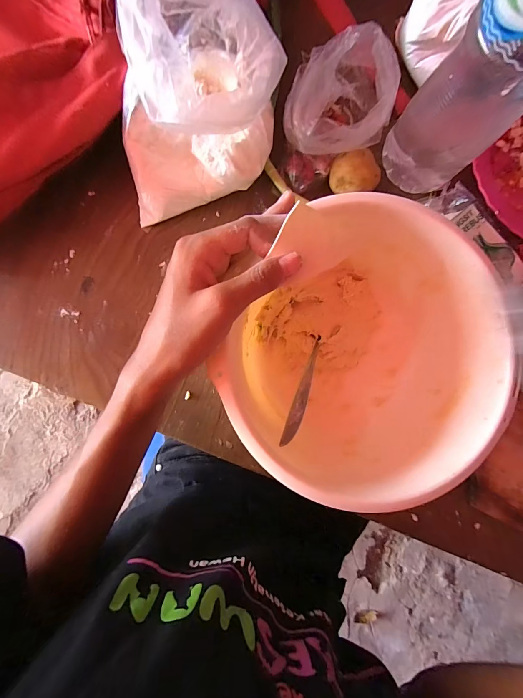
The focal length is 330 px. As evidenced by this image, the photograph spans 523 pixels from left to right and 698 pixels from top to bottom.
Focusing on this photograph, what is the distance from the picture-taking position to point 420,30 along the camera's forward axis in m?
0.33

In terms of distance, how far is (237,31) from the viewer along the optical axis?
0.799 ft

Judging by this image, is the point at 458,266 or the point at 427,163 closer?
the point at 458,266

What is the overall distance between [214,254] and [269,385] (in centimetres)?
16.8

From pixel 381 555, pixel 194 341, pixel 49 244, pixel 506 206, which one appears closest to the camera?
pixel 194 341

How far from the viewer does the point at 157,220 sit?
1.100 ft

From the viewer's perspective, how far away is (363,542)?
1115 millimetres

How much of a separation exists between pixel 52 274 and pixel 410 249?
0.35m

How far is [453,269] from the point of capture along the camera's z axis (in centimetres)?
29.1

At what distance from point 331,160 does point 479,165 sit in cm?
17.2

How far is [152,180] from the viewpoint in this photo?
317 millimetres

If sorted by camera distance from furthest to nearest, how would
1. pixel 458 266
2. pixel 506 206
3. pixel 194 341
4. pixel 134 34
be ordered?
1. pixel 506 206
2. pixel 458 266
3. pixel 134 34
4. pixel 194 341

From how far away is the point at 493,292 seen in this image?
27.3 cm

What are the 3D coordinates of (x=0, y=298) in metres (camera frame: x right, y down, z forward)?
(-0.253, -0.049, 0.319)

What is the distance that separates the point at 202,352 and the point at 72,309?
0.631ft

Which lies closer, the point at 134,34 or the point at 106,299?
the point at 134,34

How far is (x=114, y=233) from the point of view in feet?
1.11

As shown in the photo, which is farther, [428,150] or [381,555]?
[381,555]

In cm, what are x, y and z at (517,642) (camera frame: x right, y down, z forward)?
(91.4, 104.8, 117.3)

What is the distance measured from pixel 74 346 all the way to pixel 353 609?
4.097 feet

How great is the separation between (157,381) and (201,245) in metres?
0.09

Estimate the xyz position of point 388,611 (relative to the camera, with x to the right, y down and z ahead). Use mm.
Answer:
(428, 886, 1110)

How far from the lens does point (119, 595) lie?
199 millimetres
